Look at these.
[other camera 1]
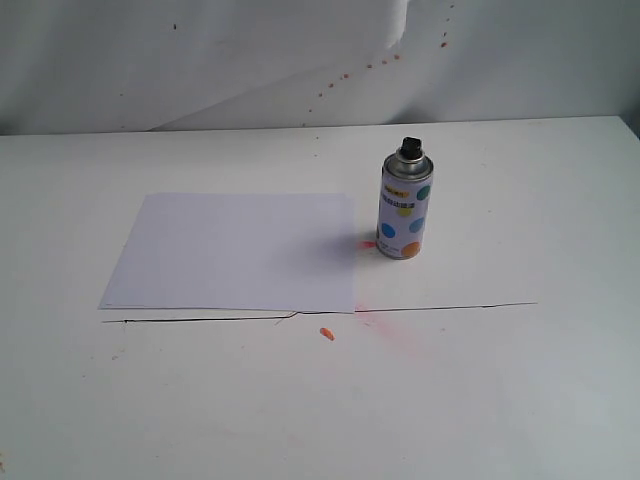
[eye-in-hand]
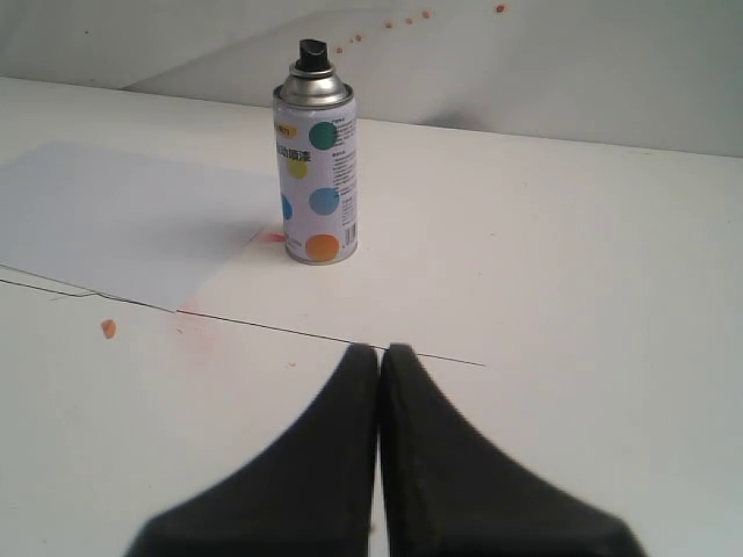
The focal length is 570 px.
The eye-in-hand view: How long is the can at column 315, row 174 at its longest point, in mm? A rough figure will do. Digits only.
168

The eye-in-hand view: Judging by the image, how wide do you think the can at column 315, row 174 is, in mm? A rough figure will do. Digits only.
58

